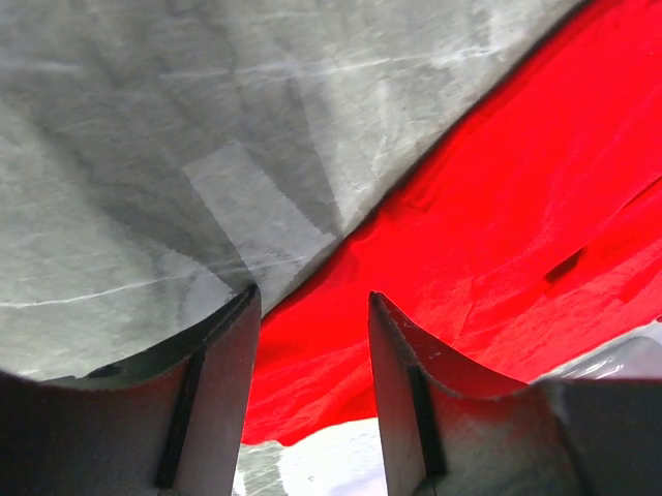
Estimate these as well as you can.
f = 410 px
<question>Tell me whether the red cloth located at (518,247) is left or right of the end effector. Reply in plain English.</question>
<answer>In this image, the red cloth located at (518,247) sits on the gripper's right.</answer>
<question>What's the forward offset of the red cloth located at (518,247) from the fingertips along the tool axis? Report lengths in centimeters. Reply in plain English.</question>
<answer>Along the gripper's pointing direction, the red cloth located at (518,247) lies ahead of the fingertips by 3.9 centimeters.</answer>
